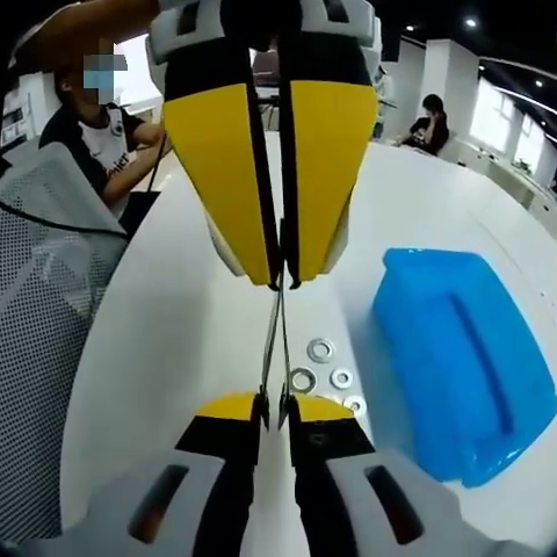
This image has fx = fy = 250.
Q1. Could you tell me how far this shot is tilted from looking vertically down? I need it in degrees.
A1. 45

